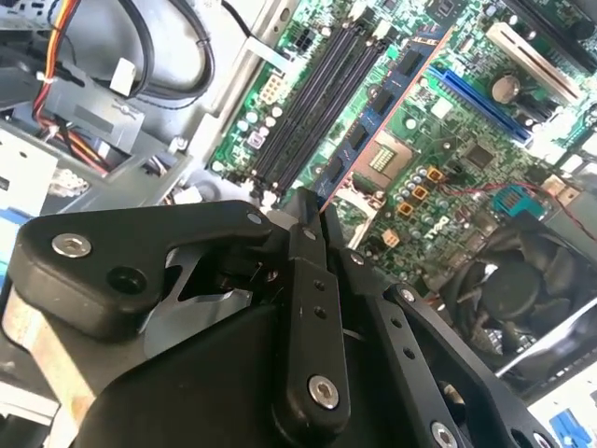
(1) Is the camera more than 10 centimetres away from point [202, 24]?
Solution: Yes.
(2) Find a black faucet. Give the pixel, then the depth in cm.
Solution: No black faucet visible.
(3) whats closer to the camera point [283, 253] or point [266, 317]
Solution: Point [266, 317].
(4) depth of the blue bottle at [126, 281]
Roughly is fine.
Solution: Not in this picture.
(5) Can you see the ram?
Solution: Yes.
